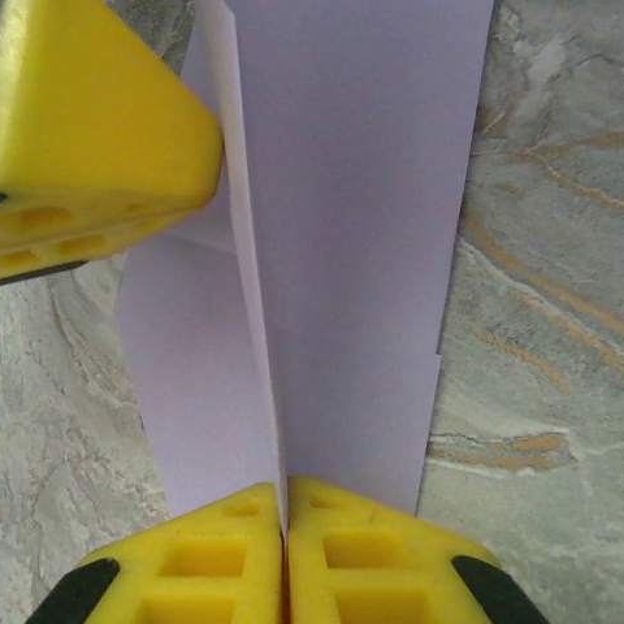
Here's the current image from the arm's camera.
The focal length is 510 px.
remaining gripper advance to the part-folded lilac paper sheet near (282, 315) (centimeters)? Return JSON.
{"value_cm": 3.3}
